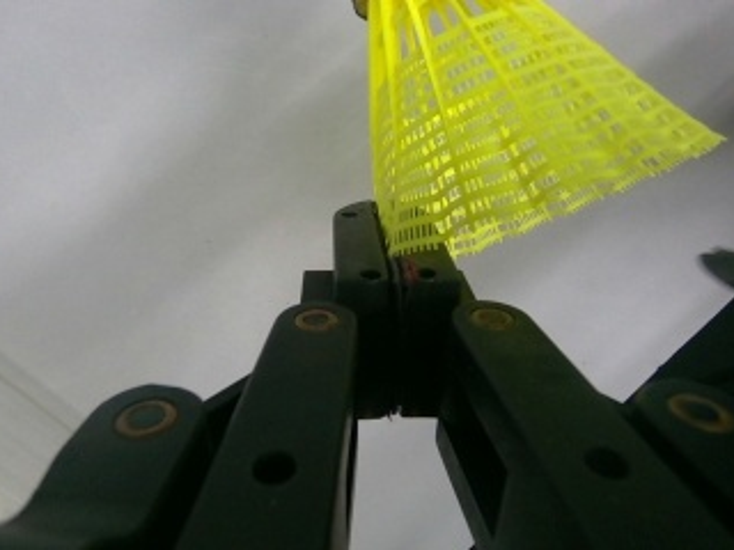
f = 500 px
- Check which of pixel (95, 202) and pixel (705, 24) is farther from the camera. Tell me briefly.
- That would be pixel (705, 24).
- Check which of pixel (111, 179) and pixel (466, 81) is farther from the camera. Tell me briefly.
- That would be pixel (111, 179).
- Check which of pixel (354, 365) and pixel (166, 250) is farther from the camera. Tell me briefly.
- That would be pixel (166, 250).
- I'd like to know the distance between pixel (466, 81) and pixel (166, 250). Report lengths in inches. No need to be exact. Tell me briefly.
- Approximately 4 in.
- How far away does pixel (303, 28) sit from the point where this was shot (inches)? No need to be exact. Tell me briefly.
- 6 in, roughly.
